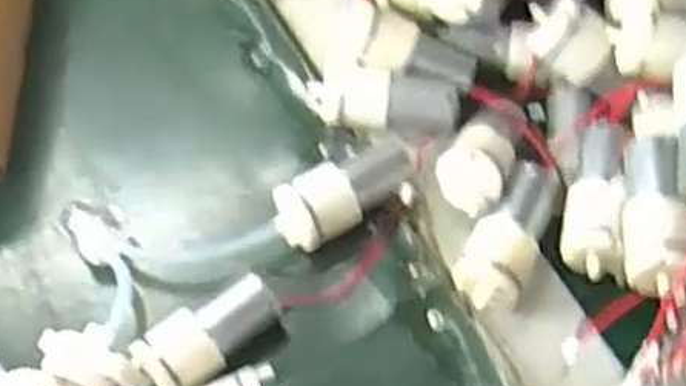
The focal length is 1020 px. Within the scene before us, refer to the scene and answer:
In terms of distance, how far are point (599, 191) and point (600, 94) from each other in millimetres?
55

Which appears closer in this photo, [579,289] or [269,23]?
[579,289]

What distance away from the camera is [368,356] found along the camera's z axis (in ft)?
1.398

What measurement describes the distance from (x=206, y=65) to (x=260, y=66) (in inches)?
1.05

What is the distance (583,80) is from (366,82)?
0.098 m

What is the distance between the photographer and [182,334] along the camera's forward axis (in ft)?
1.313

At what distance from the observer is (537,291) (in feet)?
1.417

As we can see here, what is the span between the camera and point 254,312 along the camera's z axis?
16.24 inches

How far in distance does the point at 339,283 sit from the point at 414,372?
1.95 inches

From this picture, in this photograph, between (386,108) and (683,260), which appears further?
(386,108)

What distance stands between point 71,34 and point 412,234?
20.2cm

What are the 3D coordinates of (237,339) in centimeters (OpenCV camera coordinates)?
(-4.2, 5.9, 41.0)

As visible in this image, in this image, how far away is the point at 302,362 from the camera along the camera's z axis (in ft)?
1.387

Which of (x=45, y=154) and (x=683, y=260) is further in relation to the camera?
(x=45, y=154)

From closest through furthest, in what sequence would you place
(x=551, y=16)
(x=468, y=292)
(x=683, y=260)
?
(x=683, y=260) < (x=468, y=292) < (x=551, y=16)

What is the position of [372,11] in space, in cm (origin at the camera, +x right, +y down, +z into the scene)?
(1.4, -8.5, 48.0)

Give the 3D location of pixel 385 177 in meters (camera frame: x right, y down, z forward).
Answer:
(0.018, -0.007, 0.443)

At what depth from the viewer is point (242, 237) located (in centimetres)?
43.1

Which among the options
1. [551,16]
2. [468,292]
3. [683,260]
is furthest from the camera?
[551,16]

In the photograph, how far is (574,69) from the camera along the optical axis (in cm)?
46.2

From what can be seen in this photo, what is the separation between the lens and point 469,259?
0.417m

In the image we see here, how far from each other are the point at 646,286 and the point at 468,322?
2.94 inches

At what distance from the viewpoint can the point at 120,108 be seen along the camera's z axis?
489 mm
